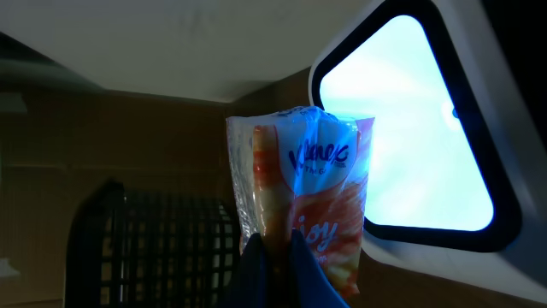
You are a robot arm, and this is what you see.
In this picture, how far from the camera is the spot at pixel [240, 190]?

0.102 m

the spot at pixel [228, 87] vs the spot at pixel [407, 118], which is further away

the spot at pixel [228, 87]

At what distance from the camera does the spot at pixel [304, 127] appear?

0.087 m

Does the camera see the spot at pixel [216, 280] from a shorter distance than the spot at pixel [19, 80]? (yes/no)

yes

